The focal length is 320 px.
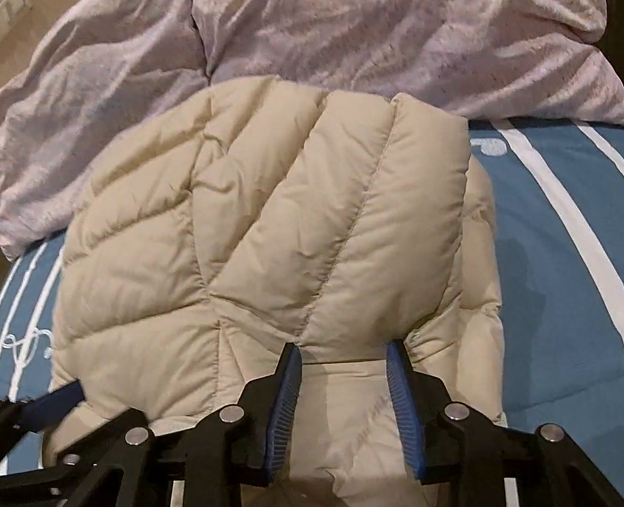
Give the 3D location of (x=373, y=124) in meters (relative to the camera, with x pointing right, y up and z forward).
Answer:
(0.022, 0.048, 0.113)

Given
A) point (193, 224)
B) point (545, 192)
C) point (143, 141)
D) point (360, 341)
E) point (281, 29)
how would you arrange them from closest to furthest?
point (360, 341), point (193, 224), point (143, 141), point (545, 192), point (281, 29)

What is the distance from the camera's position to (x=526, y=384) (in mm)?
149

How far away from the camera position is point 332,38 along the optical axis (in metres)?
0.290

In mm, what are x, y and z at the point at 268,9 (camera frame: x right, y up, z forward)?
(-55, 268, 280)

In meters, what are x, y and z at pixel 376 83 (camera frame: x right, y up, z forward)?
(0.066, 0.187, 0.314)

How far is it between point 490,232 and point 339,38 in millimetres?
271

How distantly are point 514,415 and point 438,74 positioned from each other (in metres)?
0.320

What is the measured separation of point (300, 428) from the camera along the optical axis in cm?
10.7

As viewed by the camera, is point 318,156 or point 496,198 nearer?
point 318,156

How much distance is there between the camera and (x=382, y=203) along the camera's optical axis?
106 millimetres

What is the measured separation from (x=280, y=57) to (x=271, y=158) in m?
0.263

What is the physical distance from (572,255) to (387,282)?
0.637 ft

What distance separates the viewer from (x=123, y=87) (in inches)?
13.52

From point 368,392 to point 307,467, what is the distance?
0.036 m

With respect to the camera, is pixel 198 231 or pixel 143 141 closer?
pixel 198 231

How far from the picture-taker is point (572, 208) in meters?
0.217

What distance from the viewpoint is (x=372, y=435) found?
9.9cm

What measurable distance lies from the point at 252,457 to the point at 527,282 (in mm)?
212

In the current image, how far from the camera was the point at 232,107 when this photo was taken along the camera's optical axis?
0.492 ft

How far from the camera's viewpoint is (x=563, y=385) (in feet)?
0.455

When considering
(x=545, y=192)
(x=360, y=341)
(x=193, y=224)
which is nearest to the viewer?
(x=360, y=341)

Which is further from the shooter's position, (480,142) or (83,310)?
(480,142)
